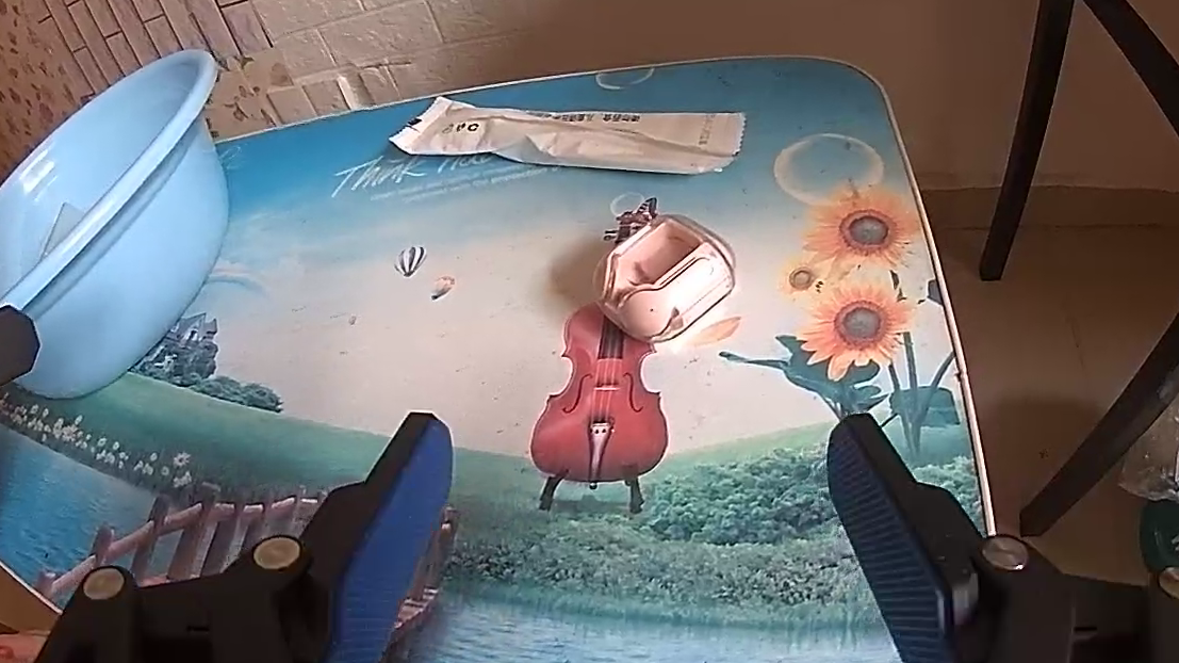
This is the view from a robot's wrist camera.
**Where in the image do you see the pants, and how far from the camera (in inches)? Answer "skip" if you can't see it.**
skip

**Find a white sachet and give the pixel. Answer "skip" if you can't see it.**
x=573, y=134

